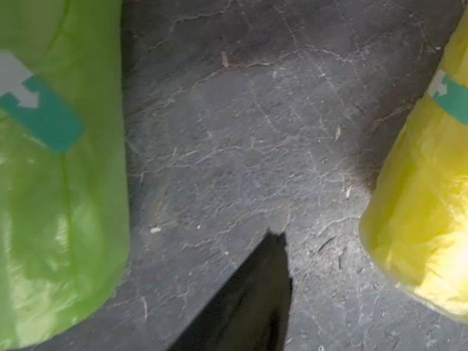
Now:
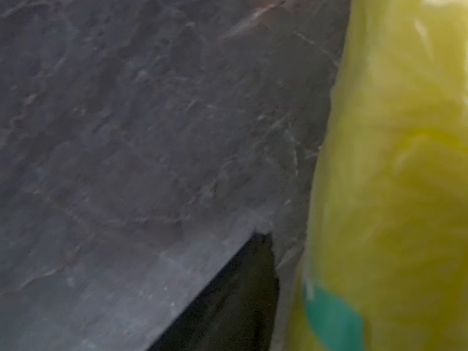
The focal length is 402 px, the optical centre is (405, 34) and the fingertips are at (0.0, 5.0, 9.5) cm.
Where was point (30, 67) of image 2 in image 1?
out of view
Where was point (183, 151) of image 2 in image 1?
[362, 19]
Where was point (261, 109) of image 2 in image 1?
[412, 10]
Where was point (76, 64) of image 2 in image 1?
out of view
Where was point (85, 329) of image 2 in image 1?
[269, 108]
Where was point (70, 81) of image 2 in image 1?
out of view
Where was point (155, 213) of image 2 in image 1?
[334, 51]
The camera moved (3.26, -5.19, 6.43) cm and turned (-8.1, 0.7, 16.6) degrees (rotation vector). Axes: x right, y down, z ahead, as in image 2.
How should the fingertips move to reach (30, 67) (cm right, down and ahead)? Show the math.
In image 1: out of view, so can't triangulate
Estimated depth ~ 9.3 cm
Right of the camera = (x - centre x) * depth / focal length = (30 - 405) * 9.3 / 402 = -8.7 cm
Down from the camera = (y - centre y) * depth / focal length = (67 - 34) * 9.3 / 402 = 0.8 cm
Offset = (right, down, depth) - fingertips = (-8.7, 0.8, 9.3) - (0.0, 5.0, 9.5) = (-8.7, -4.2, -0.2) cm
Is that point where the fingertips would close? no
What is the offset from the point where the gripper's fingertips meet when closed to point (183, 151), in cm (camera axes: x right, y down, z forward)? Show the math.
In image 1: (362, 19)
Lens distortion: small
Without the rotation = (362, 19) rotated by (8.1, -0.7, -16.6) degrees = (346, -24)
Shift in y = -24 - 151 = -175 px
Pixels from centre = -24 - 34 = -58 px
Depth = (focal length * move down - pixels from centre * move ahead) / shift = (402 * (-5.19) - (-58) * 6.43) / (-175) = (-2086.38 - (-372.94)) / (-175) = -1713.44 / (-175) = 9.8 cm
Right of the camera ~ -5.5 cm
Down from the camera ~ 2.7 cm
Offset = (right, down, depth) - fingertips = (-5.5, 2.7, 9.8) - (0.0, 5.0, 9.5) = (-5.5, -2.3, 0.3) cm
Is that point where the fingertips would close? no
